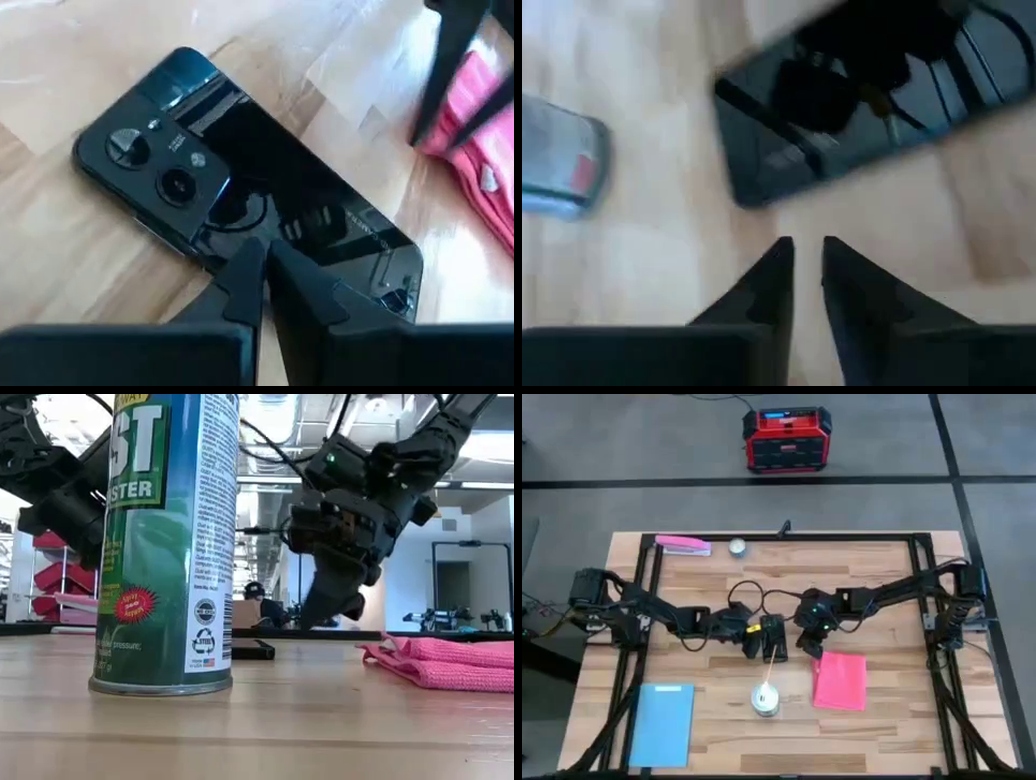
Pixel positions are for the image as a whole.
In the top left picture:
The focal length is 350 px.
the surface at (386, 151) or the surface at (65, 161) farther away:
the surface at (386, 151)
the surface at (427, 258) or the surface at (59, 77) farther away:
the surface at (427, 258)
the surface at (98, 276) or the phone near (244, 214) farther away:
the phone near (244, 214)
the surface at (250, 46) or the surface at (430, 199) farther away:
the surface at (430, 199)
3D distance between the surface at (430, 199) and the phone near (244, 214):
135mm
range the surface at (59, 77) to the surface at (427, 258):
187mm
